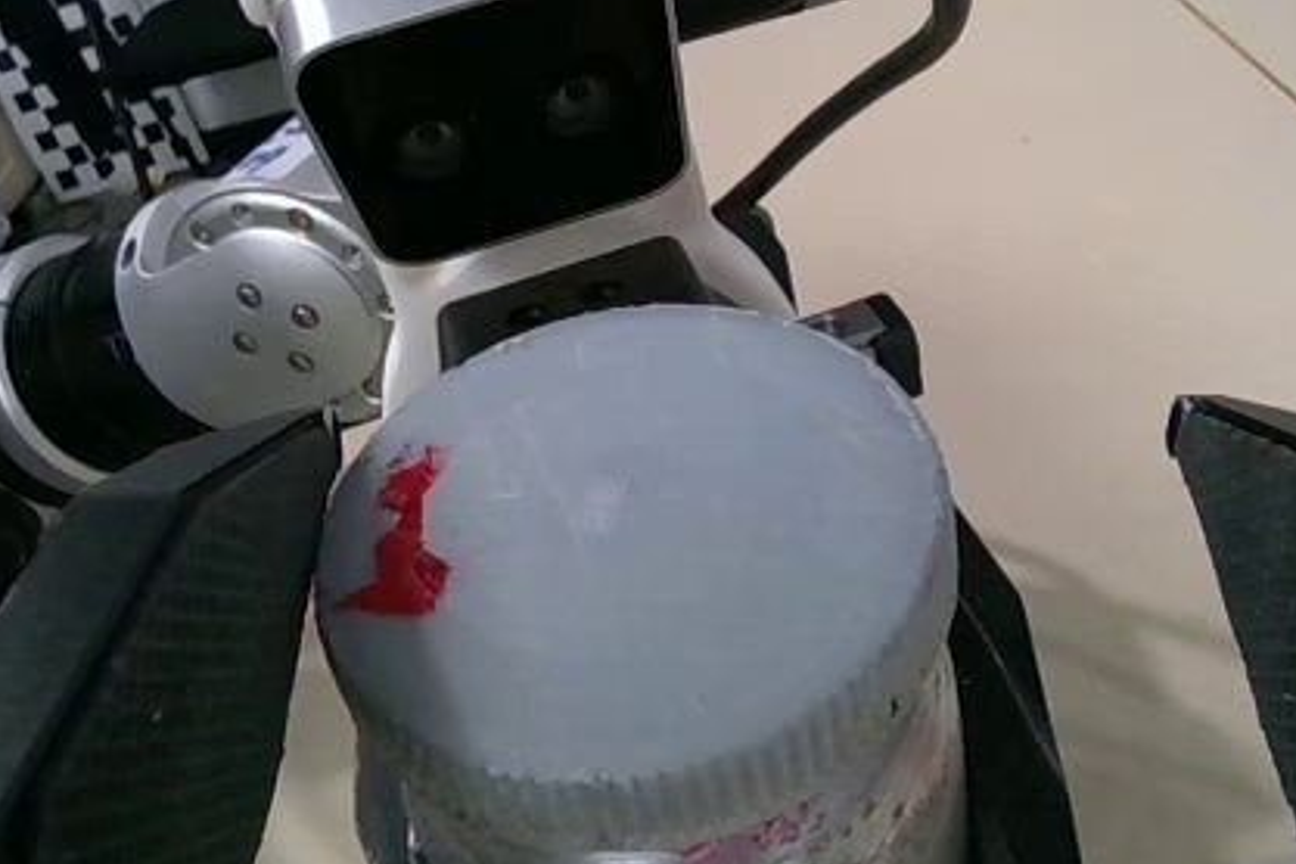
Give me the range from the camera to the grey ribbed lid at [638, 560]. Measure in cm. Approximately 8.7 cm.
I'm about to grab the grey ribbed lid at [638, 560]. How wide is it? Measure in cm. Approximately 4.5 cm.
